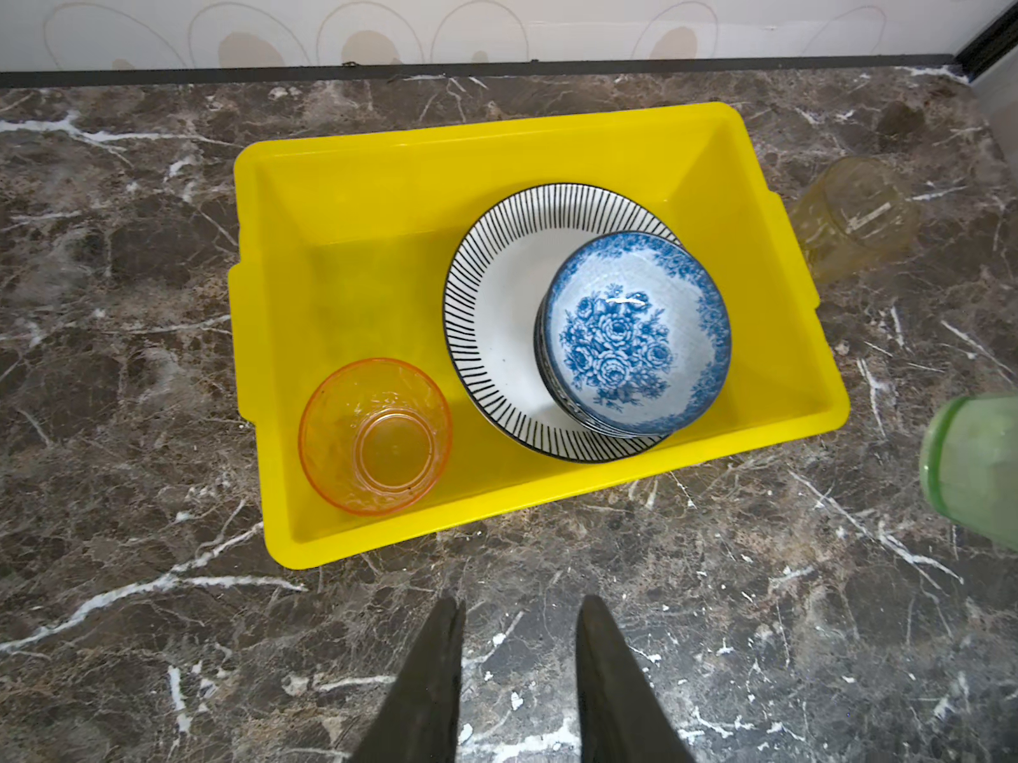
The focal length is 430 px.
the plastic bin width, estimated - 240 millimeters
the plastic bin major axis length - 378 millimeters
3D distance between the plastic bin @ (473, 165) and the floral bowl @ (631, 330) - 161 millimeters
